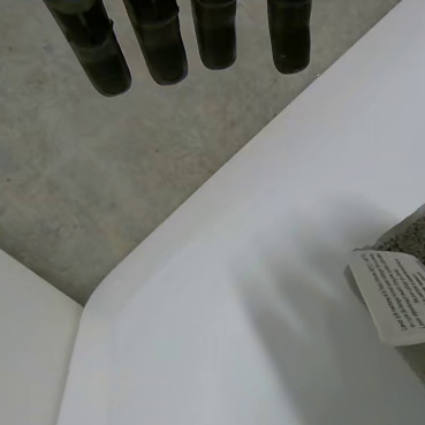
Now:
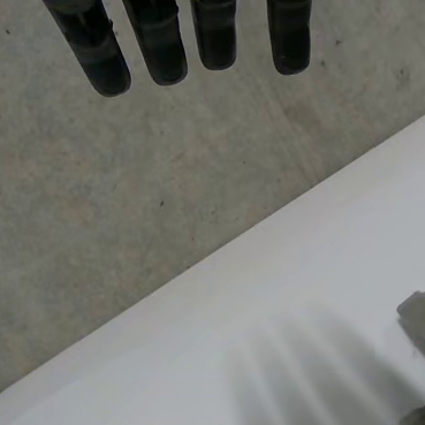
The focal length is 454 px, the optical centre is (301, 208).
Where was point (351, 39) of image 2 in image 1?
out of view
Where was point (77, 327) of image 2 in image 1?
[169, 198]
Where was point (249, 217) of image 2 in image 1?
[335, 47]
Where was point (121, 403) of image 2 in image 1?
[275, 236]
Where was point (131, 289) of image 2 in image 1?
[219, 149]
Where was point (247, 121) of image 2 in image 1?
out of view
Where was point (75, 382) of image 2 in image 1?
[196, 240]
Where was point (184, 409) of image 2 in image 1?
[376, 213]
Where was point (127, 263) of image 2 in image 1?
[209, 118]
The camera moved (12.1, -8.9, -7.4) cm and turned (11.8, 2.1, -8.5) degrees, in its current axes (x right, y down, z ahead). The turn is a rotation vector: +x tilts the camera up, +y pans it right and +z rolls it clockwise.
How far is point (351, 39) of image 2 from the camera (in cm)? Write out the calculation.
In image 1: out of view, so can't triangulate
Depth by eye ≈ 68.8 cm
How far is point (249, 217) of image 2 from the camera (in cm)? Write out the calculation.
In image 1: (335, 47)
Lens distortion: small
With the camera's turn undone = (335, 47) rotated by (-11.8, -2.1, 8.5) degrees = (333, 152)
Shift in x = 333 − 249 = 84 px
Pixels from centre = 333 − 301 = 32 px
Depth = (focal length × move right − pixels from centre × move ahead) ÷ shift = (454 × 12.1 − 32 × (-7.4)) ÷ 84 = (5493.4 − (-236.8)) ÷ 84 = 5730.2 ÷ 84 = 68.2 cm
